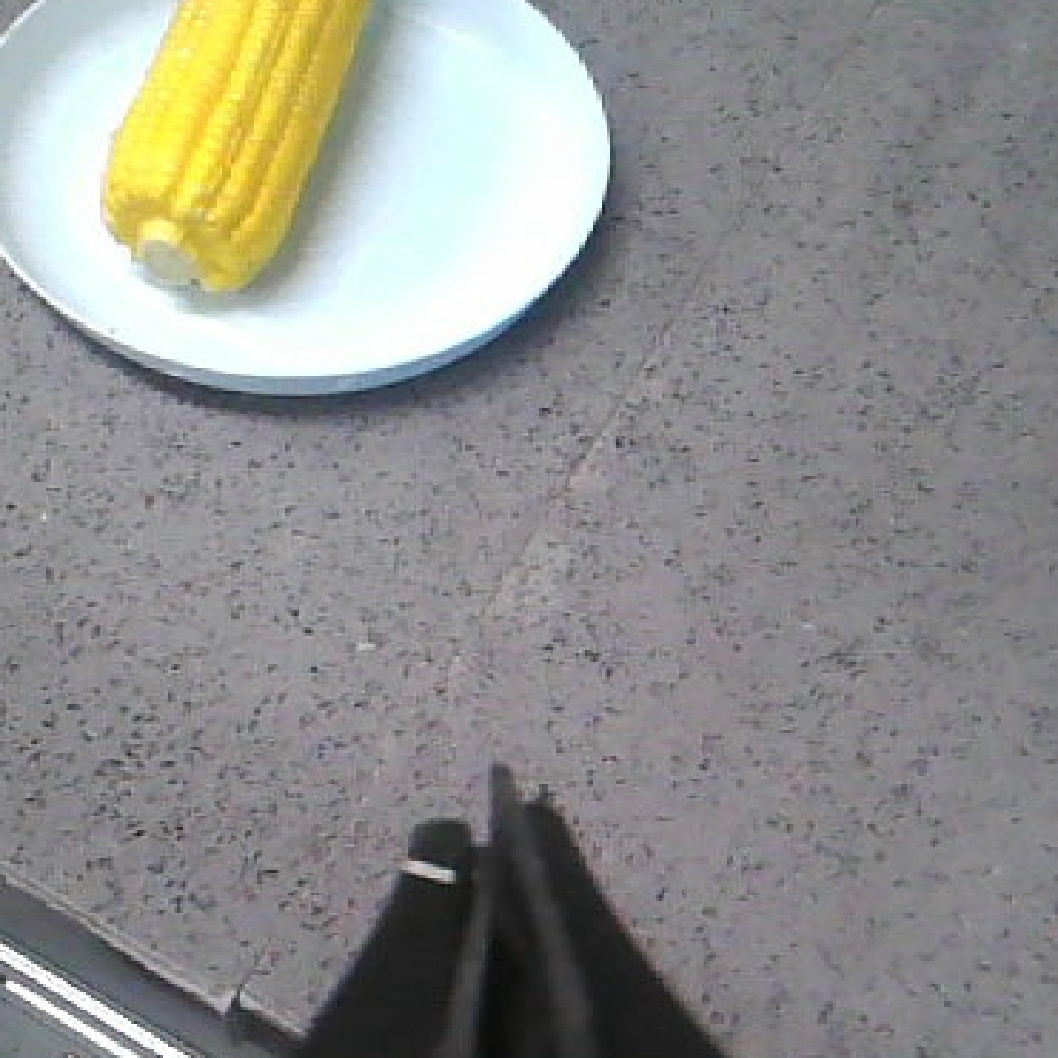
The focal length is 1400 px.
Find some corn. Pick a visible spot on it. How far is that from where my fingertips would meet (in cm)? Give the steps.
Where the fingertips would meet: at (506, 925), depth ≈ 11.7 cm
Corn: at (215, 146), depth ≈ 36.2 cm
Forward = object depth − fingertip depth = 36.2 − 11.7 = 24.5 cm
Right of the fingertips ≈ -6.8 cm
Down from the fingertips ≈ -13.3 cm
Distance = √(forward² + right² + down²) = √(24.5² + (-6.8)² + (-13.3)²) = 28.7 cm
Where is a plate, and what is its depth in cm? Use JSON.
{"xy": [457, 189], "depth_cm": 42.4}
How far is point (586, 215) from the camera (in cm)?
39.9
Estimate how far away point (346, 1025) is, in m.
0.082
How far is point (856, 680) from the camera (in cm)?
34.9
